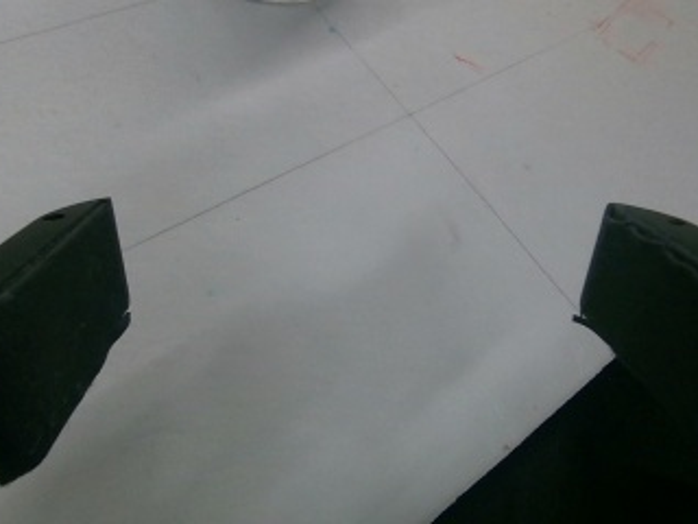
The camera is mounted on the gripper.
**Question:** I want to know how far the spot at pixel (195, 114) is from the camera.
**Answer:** 16.0 cm

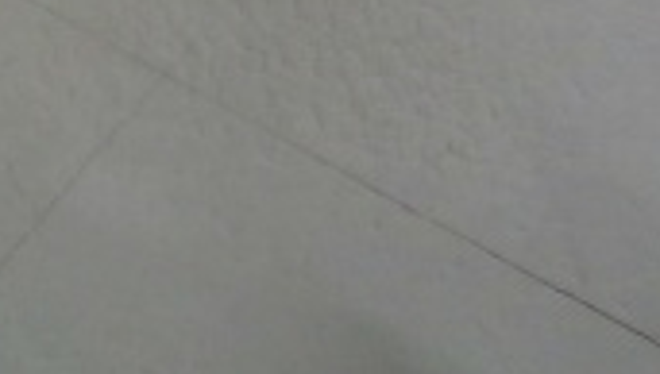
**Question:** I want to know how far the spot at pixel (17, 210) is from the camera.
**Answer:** 15.3 cm

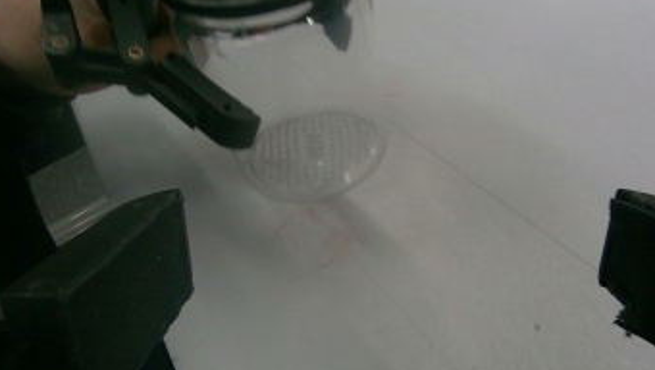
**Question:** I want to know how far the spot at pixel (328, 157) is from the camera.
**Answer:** 30.5 cm

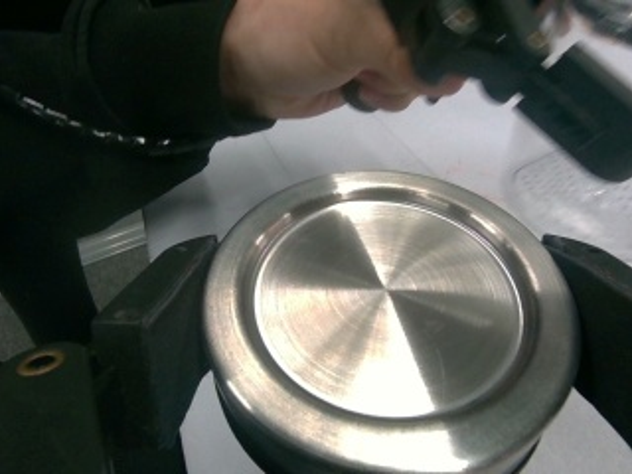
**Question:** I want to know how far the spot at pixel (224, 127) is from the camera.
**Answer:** 22.0 cm

